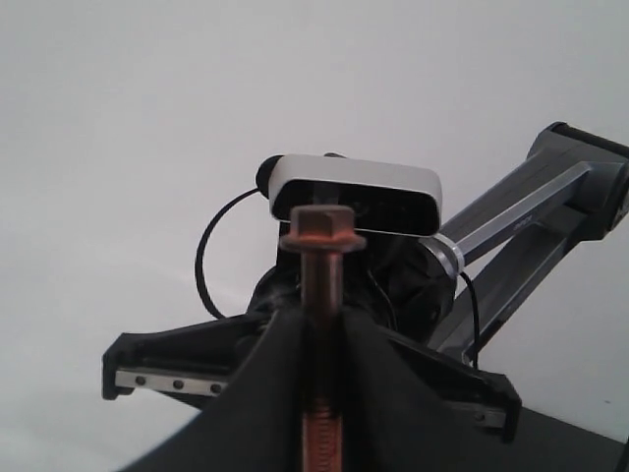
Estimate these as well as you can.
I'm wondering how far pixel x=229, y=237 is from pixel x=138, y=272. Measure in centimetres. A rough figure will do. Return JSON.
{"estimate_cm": 14}
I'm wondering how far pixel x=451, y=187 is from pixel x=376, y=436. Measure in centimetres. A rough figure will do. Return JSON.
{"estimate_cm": 68}
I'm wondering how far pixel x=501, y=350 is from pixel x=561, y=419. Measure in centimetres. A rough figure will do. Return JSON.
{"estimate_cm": 15}
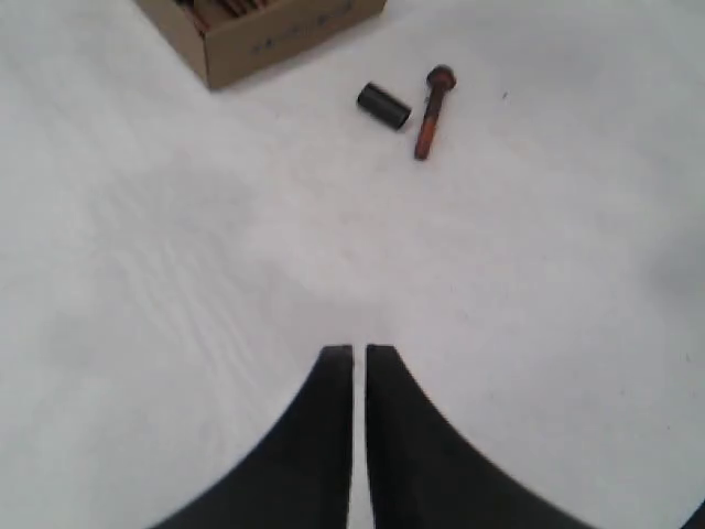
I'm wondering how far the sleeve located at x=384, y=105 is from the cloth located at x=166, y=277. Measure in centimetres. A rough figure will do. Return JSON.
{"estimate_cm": 21}
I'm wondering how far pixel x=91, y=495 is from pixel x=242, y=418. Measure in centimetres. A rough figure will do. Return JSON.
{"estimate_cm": 8}
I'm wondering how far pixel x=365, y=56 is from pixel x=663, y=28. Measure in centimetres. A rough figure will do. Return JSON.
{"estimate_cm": 38}
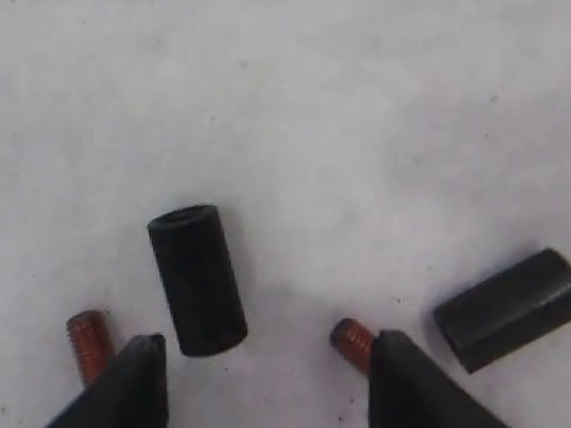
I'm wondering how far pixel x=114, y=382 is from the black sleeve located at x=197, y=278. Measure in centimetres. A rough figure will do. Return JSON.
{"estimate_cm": 5}
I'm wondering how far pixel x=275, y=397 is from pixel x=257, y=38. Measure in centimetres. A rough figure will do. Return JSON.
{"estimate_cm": 10}
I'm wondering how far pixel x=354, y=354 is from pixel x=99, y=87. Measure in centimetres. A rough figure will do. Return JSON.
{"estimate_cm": 10}
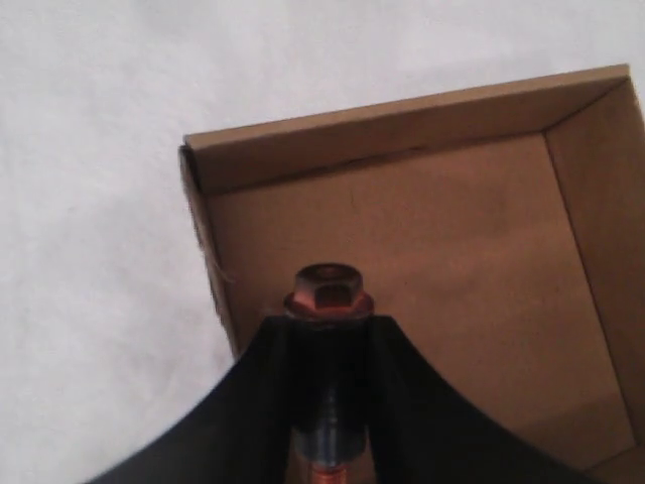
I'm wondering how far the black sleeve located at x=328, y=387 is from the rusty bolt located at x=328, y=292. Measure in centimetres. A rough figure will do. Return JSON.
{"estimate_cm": 2}
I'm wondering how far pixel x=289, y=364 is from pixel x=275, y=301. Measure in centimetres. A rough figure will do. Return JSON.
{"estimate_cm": 8}
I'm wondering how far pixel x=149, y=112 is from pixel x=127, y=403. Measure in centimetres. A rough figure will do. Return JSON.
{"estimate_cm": 10}
